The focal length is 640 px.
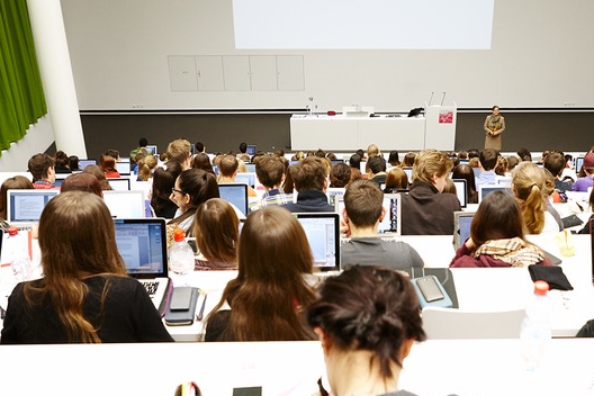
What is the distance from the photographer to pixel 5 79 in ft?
32.3

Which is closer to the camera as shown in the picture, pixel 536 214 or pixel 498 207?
pixel 498 207

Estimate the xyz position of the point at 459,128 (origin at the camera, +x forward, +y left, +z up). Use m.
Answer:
(11.62, -3.04, 1.29)

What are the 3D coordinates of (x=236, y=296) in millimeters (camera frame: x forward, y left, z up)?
(2303, 210, -352)

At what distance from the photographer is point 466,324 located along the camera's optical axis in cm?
234

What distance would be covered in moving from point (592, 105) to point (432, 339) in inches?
446

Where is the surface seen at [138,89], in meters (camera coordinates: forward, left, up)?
(12.54, 2.98, 2.07)

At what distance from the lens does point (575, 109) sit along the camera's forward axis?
12147mm

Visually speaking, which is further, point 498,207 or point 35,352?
point 498,207

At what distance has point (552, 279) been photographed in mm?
2981

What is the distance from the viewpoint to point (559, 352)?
201 cm

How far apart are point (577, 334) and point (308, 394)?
135 centimetres

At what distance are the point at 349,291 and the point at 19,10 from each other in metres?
11.1

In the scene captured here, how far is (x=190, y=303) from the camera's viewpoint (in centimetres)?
298

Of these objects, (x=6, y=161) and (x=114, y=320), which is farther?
(x=6, y=161)

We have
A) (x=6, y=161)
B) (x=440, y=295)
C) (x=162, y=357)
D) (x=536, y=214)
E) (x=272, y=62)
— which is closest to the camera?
(x=162, y=357)

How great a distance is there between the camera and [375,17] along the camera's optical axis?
11.6 meters

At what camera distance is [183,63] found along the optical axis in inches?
484

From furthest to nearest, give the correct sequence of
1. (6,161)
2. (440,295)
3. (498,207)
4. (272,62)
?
(272,62)
(6,161)
(498,207)
(440,295)

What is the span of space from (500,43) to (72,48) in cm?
803

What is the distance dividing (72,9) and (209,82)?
9.03 ft

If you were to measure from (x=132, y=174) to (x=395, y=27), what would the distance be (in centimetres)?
641

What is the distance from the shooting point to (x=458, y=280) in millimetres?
3063
